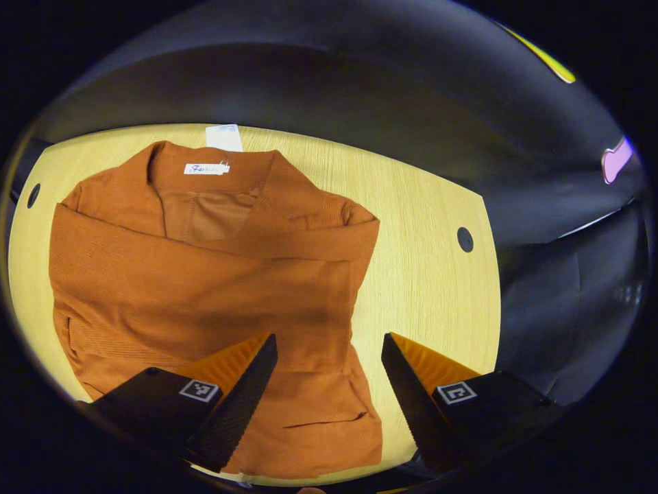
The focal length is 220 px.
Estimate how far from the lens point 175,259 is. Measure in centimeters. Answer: about 18.4 centimeters
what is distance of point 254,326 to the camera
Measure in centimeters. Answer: about 19.4 centimeters
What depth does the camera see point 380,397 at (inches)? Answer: about 9.2 inches
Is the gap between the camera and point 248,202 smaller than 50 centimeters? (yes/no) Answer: yes
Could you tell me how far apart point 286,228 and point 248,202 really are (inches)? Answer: about 2.1 inches
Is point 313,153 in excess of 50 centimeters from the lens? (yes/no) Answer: no
